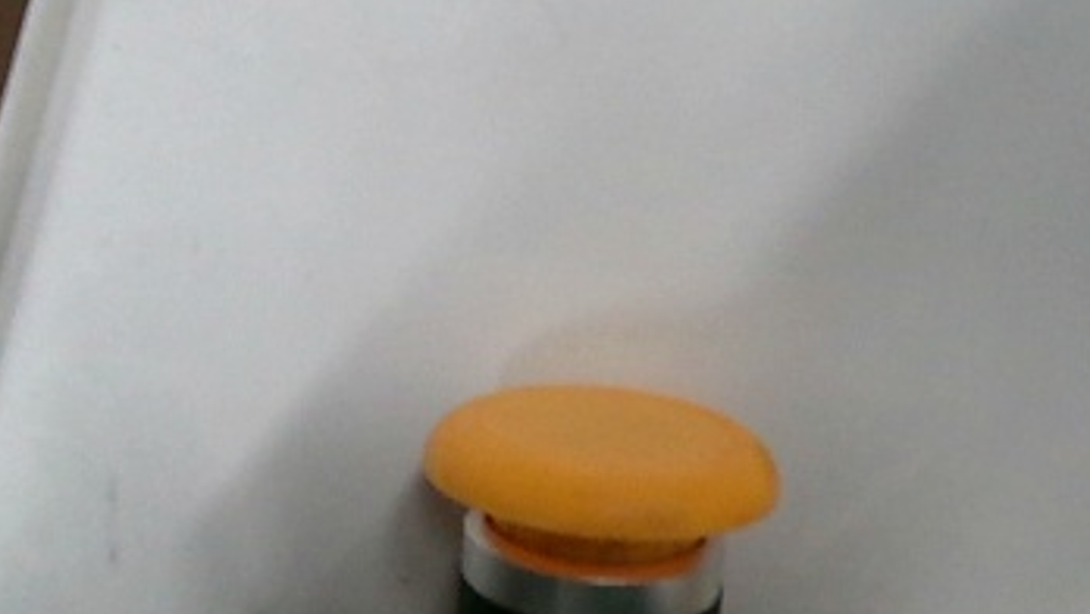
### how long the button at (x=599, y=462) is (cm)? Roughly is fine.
4 cm.

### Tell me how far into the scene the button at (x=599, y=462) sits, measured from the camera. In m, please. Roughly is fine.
0.12 m.

